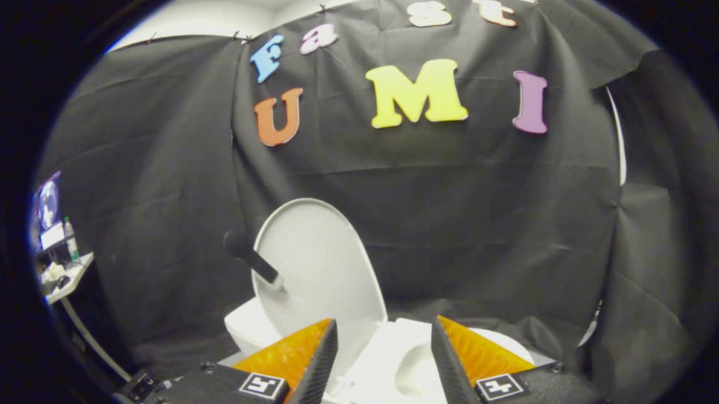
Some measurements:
### What distance separates point column 222, row 318 from point column 565, row 256?
[A] 303.6 centimeters
[B] 1024.6 centimeters
[C] 557.7 centimeters
[D] 165.2 centimeters
D

### What's the front-to-back distance from point column 272, row 368 to point column 565, row 256, relative to the camera?
[A] 86.0 centimeters
[B] 48.6 centimeters
B

### Is point column 258, row 214 farther from the camera than point column 454, row 158?
[A] No
[B] Yes
B

### depth from camera for point column 222, row 318
[A] 156.0 centimeters
[B] 237.0 centimeters
[C] 102.7 centimeters
[D] 67.6 centimeters
C

### Judging from the image, how far is point column 272, row 368 from point column 258, row 214?
[A] 75.2 centimeters
[B] 366.6 centimeters
[C] 216.2 centimeters
[D] 127.5 centimeters
D

